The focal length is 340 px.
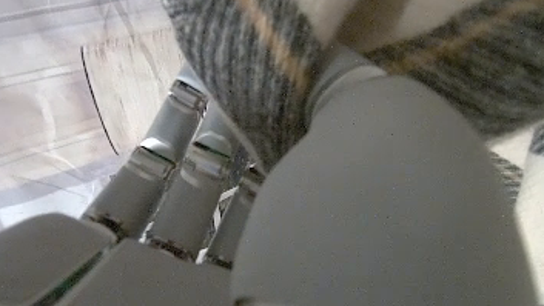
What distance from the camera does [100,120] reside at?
1.162ft

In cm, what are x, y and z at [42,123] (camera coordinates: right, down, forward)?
(-22.7, -2.6, 32.9)

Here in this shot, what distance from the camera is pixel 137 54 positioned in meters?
0.34

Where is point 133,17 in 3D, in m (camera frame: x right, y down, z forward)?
(-0.133, -0.118, 0.330)

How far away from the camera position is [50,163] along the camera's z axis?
0.35m

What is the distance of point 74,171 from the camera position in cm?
36.5

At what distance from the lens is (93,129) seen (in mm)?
355

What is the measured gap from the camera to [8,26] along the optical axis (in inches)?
11.24

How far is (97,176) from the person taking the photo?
0.38 meters

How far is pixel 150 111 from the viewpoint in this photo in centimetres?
37.4

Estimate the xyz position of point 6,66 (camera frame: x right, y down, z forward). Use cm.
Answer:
(-23.5, -7.0, 29.6)

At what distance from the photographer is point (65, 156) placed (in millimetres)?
353
